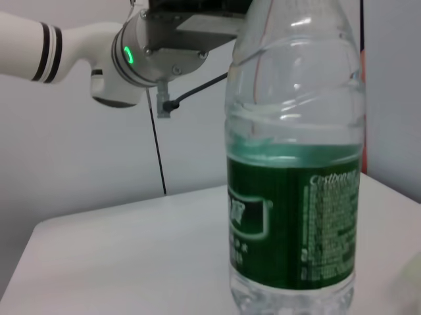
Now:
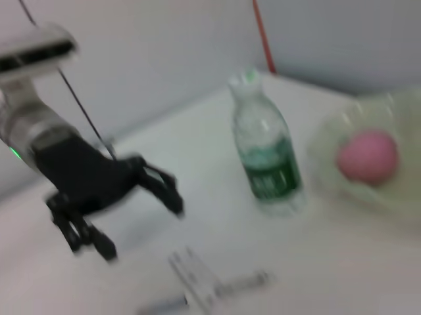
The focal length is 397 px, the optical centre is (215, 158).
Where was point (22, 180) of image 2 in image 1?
[80, 200]
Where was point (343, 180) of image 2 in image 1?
out of view
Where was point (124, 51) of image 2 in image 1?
[223, 106]
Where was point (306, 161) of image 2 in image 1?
[401, 284]
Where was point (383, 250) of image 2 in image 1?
out of view
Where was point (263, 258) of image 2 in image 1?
out of view
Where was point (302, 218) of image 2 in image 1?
out of view
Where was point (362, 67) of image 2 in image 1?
out of view
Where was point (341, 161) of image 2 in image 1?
out of view
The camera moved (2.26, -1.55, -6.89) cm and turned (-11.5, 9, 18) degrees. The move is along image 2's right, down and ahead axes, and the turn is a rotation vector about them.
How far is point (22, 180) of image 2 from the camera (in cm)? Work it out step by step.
Same point in image 1: (80, 200)
Lens distortion: small
Without the rotation = (80, 200) rotated by (11.5, -9, -18) degrees = (17, 173)
Shift in y = 173 − 180 = -7 px, too small to triangulate
Depth by eye ≈ 76.0 cm
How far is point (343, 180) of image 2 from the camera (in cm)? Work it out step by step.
Same point in image 1: out of view, so can't triangulate
Depth by eye ≈ 44.0 cm
